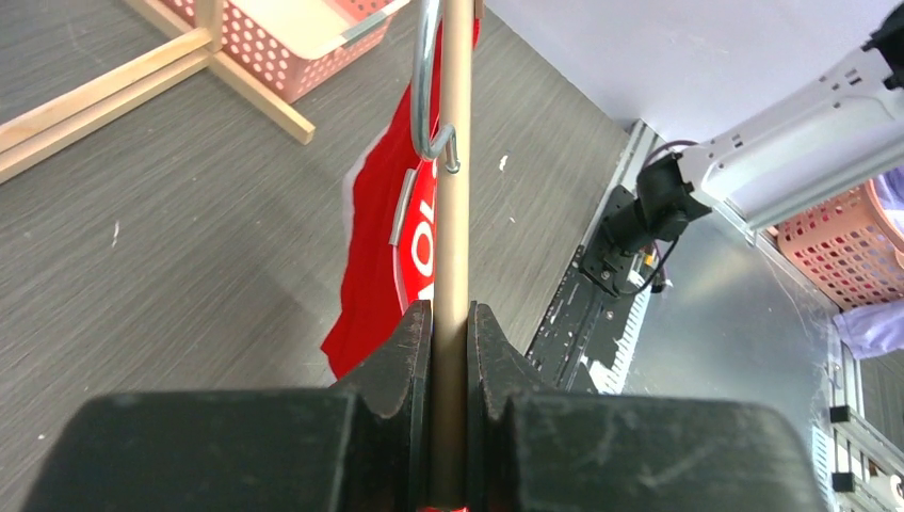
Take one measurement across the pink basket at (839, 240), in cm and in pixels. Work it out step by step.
Real size ≈ 20.5 cm
Edges: (822, 204), (872, 303)
Size in pixels = √((872 - 822)² + (303 - 204)²) = 111 px
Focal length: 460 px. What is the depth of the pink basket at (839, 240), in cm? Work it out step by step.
Depth = focal length · real size / size in pixels = 460 · 20.5 / 111 = 85.0 cm
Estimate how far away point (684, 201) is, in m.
0.537
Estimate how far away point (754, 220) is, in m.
0.856
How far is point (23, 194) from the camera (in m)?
0.366
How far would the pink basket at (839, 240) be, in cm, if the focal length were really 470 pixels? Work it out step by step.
Depth = focal length · real size / size in pixels = 470 · 20.5 / 111 = 86.8 cm
